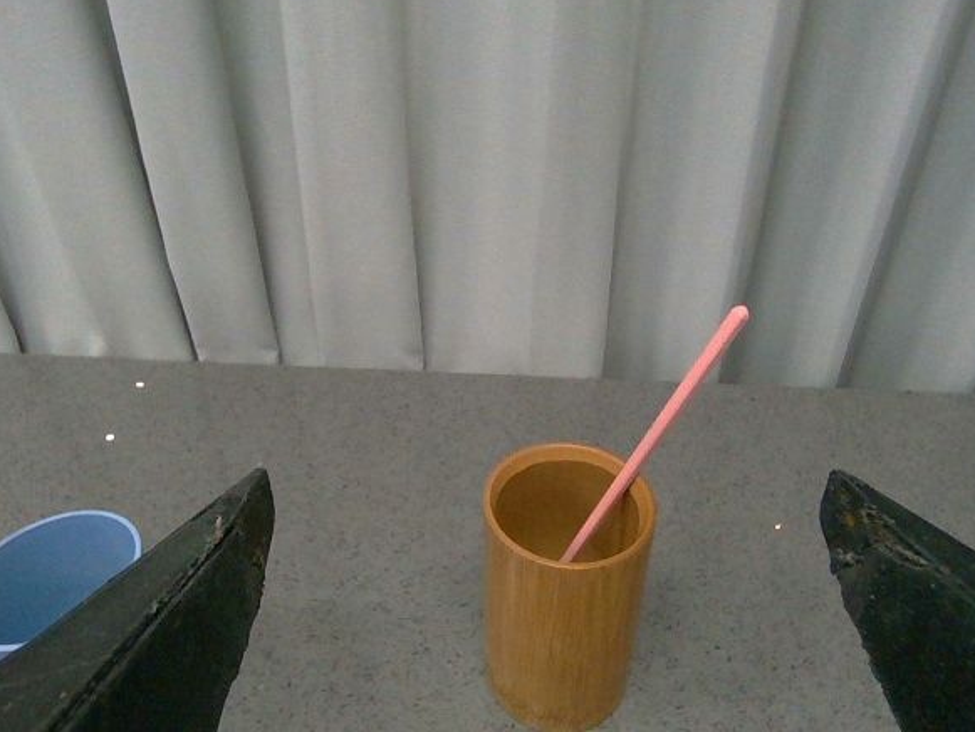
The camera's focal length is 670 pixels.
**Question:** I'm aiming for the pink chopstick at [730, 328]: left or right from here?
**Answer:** right

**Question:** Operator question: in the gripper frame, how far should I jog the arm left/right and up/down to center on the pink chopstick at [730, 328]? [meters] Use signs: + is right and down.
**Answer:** (0.104, 0.077)

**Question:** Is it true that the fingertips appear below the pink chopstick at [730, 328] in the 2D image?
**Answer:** yes

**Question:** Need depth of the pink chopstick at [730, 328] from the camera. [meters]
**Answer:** 0.300

